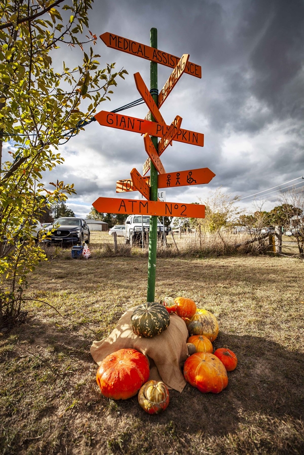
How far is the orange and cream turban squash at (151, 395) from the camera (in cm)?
160.5
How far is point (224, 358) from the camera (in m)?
2.09
